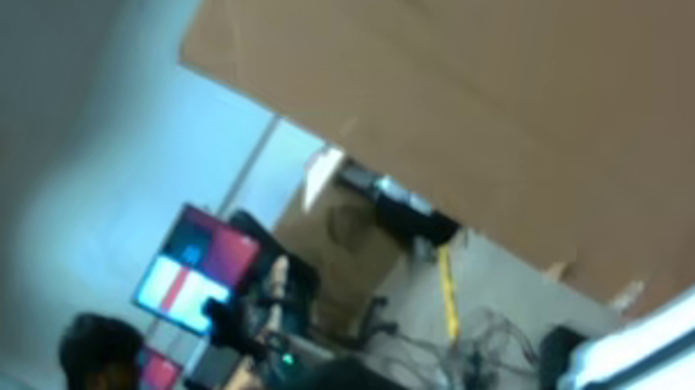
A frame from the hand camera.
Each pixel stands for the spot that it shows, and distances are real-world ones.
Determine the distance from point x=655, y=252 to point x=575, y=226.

11.0 cm

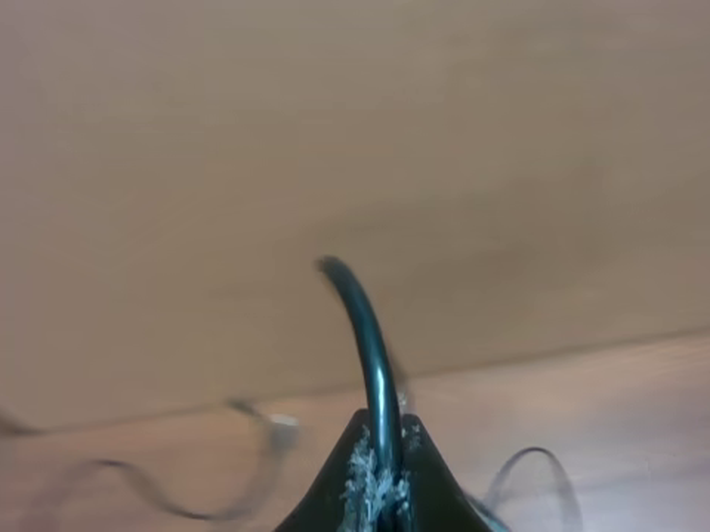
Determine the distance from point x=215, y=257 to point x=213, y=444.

30.9 cm

